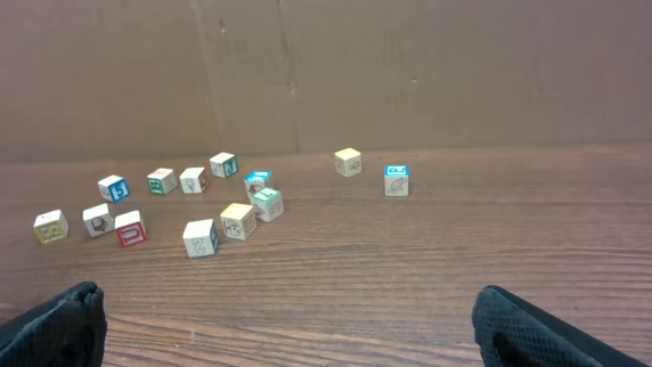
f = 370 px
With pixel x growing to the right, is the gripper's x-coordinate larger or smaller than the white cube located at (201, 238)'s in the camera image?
larger
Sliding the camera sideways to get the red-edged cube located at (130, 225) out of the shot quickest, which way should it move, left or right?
right
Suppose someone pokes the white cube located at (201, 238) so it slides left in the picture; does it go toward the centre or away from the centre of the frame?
away from the centre
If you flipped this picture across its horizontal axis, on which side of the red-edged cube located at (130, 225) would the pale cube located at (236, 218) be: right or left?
right
